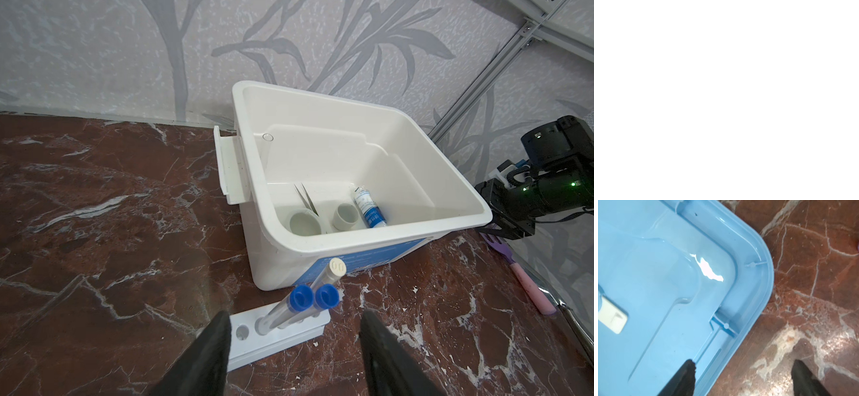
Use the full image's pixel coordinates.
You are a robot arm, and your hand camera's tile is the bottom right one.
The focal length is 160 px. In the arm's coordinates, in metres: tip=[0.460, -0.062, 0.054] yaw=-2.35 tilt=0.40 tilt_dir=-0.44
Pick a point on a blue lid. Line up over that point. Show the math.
Blue lid: pixel (616, 254)
Where the gripper would land: (745, 340)
Error right in the picture ≈ -0.106 m
Error up in the picture ≈ 0.062 m
Picture right, in the arm's axes = (cos(yaw), sin(yaw)) = (cos(-2.35), sin(-2.35)) = (-0.703, -0.711)
Picture up, in the arm's axes = (-sin(yaw), cos(yaw)) = (0.711, -0.703)
Move = error right × picture right + error up × picture up = -0.106 × (-0.703, -0.711) + 0.062 × (0.711, -0.703) = (0.119, 0.032) m
Goal = tip + move = (0.460, -0.062) + (0.119, 0.032) = (0.579, -0.030) m
Length of the move = √(0.119² + 0.032²) = 0.123 m
Lined up to begin with (within 0.02 m)? 0.123 ≥ 0.02, so no
